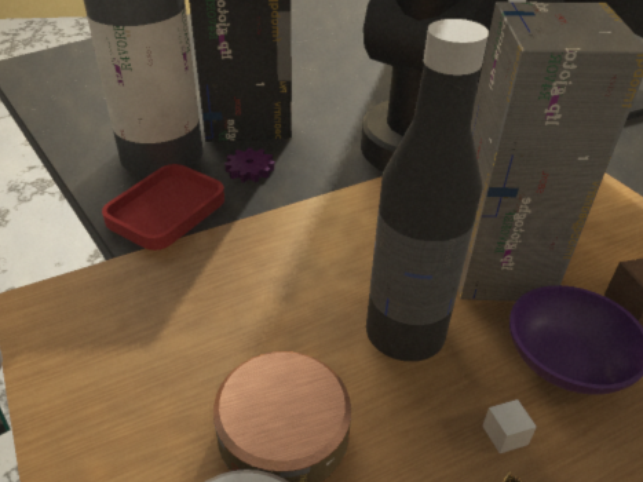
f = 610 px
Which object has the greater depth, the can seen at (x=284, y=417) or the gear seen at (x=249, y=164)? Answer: The gear
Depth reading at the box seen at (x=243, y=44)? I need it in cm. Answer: 59.3 cm
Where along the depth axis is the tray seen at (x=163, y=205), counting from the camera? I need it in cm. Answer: 56.7 cm
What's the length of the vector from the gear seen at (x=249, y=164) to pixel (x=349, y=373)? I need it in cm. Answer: 26.5 cm
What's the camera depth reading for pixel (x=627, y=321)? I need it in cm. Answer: 44.5 cm
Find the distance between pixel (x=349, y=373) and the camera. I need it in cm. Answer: 43.2 cm
